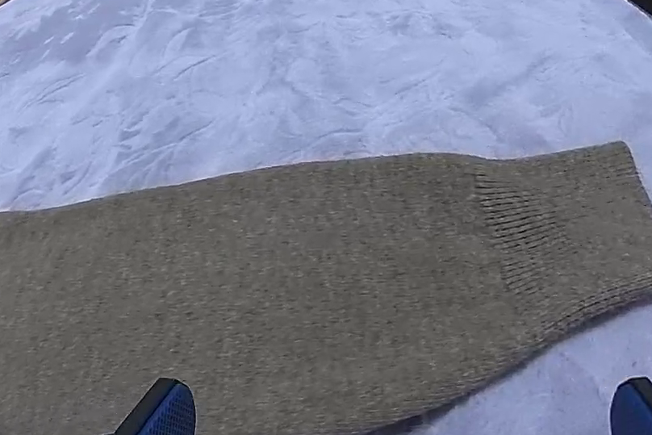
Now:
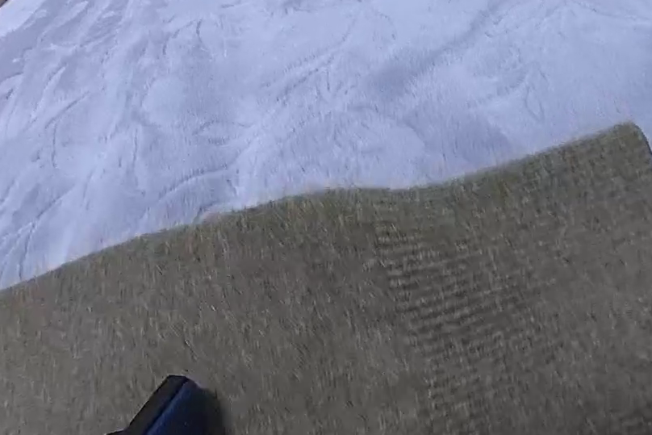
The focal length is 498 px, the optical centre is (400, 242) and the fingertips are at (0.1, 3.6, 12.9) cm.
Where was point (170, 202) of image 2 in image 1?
[322, 146]
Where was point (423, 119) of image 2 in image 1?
[497, 123]
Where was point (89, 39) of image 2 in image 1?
[208, 12]
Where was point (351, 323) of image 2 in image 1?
[458, 230]
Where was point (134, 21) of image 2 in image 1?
[256, 8]
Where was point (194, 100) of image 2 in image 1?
[331, 81]
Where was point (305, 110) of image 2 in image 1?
[418, 104]
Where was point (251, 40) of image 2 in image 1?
[367, 48]
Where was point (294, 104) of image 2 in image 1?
[409, 99]
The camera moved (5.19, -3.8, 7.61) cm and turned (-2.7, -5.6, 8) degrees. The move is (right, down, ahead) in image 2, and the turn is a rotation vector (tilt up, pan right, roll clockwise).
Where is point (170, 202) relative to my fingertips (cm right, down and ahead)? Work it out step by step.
In image 1: (322, 146)
Lens distortion: too large to triangulate
Estimated depth ≈ 14.4 cm
Right of the camera ≈ -7.2 cm
Down from the camera ≈ -1.3 cm
Offset = (right, down, depth) - fingertips = (-7.2, -1.3, 14.4) - (0.1, 3.6, 12.9) = (-7.3, -4.9, 1.5) cm
If I closed now, would that point be between the fingertips? no
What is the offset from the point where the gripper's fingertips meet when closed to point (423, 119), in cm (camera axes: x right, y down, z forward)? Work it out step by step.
In image 1: (497, 123)
Lens distortion: small
Corrected for the turn = (497, 123) rotated by (2.7, 5.6, -8) degrees = (530, 79)
Disparity in x = 530 - 423 = 107 px
Pixels from centre = 530 - 400 = 130 px
Depth = (focal length · move right - pixels from centre · move ahead) / disparity = (498 · 5.19 - 130 · 7.61) / 107 = (2584.62 - 989.3) / 107 = 1595.32 / 107 = 14.9 cm
Right of the camera = (x - centre x) · depth / focal length = (423 - 400) · 14.9 / 498 = 0.7 cm
Down from the camera = (y - centre y) · depth / focal length = (119 - 242) · 14.9 / 498 = -3.7 cm
Offset = (right, down, depth) - fingertips = (0.7, -3.7, 14.9) - (0.1, 3.6, 12.9) = (0.6, -7.3, 2.0) cm
If I closed now, would that point be between the fingertips? no
